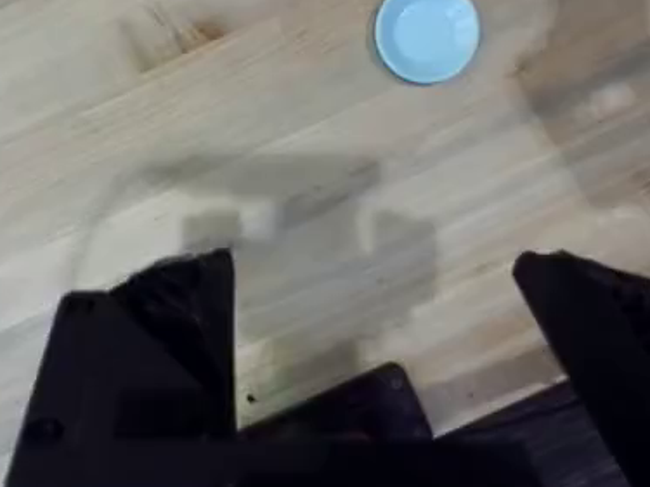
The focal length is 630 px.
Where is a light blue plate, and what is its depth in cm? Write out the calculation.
Pixel: (429, 21)
Edges: (375, 32), (479, 32)
Size in the image = 479 - 375 = 104 px
Real size ≈ 7.9 cm
Depth = focal length · real size / size in the image = 630 · 7.9 / 104 = 47.9 cm
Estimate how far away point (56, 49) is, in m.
0.492
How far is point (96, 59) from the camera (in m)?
0.492
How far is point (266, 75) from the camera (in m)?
0.493
